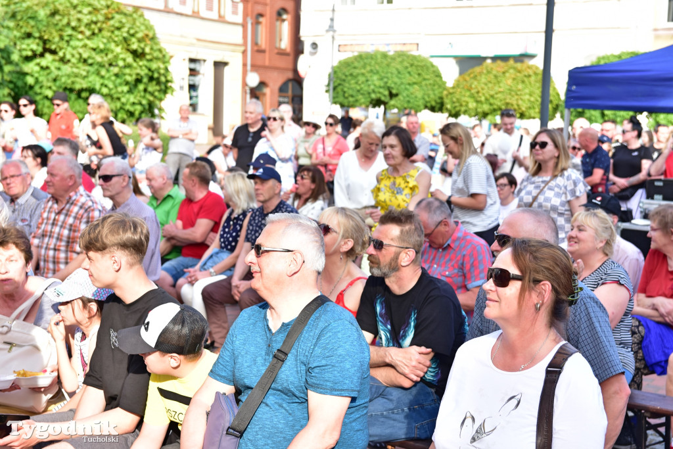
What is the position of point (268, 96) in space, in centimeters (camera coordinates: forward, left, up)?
(4134, 390, 735)

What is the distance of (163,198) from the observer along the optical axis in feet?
24.8

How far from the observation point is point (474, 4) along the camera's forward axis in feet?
123

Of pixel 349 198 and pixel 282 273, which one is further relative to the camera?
pixel 349 198

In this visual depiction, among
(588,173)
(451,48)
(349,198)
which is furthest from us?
(451,48)

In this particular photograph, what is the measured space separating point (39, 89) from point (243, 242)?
13802 mm

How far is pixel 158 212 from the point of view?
7508 millimetres

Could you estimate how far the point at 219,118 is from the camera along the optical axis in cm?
3775

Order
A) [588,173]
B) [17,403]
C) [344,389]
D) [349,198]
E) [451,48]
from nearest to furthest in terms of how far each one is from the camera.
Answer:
[344,389]
[17,403]
[349,198]
[588,173]
[451,48]

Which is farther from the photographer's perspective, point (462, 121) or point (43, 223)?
point (462, 121)

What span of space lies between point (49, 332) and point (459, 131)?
410 centimetres

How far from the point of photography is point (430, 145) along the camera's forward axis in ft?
51.9

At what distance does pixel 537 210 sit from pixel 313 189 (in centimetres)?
351

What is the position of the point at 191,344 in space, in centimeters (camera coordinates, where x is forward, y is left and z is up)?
(307, 62, -51)

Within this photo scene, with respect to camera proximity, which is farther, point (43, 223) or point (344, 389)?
point (43, 223)

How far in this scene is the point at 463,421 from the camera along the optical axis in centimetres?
278

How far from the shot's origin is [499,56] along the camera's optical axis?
37.3 meters

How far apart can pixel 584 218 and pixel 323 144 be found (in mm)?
6449

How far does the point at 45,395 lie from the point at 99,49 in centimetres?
1648

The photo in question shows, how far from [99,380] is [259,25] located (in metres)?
38.9

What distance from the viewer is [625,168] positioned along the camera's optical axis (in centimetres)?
1038

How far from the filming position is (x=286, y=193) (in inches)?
330

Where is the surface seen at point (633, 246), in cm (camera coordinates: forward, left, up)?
(525, -216, -16)
